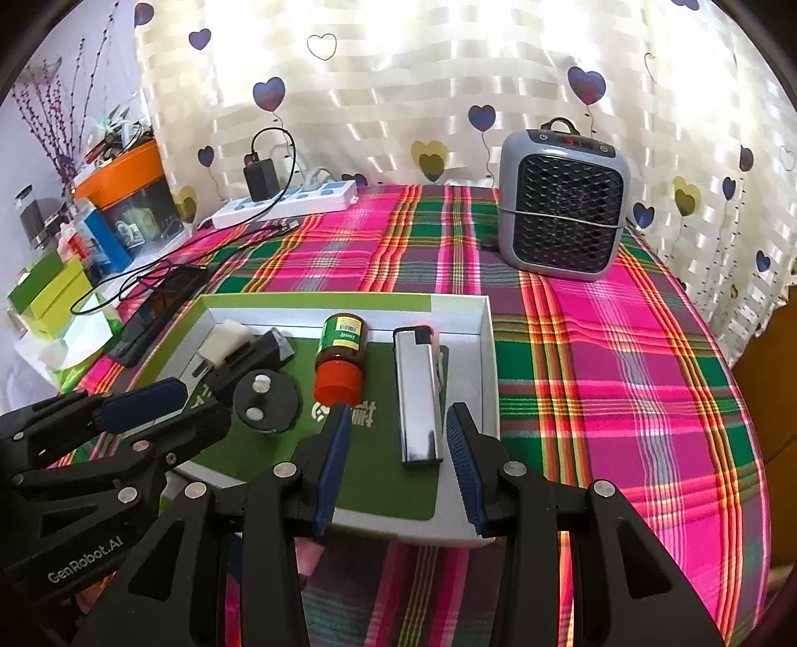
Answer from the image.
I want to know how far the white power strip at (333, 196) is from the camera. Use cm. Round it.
About 40 centimetres.
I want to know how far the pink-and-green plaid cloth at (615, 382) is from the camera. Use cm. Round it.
About 17 centimetres.
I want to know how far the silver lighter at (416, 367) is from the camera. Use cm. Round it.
About 17 centimetres.
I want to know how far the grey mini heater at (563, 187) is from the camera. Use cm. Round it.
About 20 centimetres.
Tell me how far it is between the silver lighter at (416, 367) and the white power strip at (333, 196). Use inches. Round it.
About 13 inches.
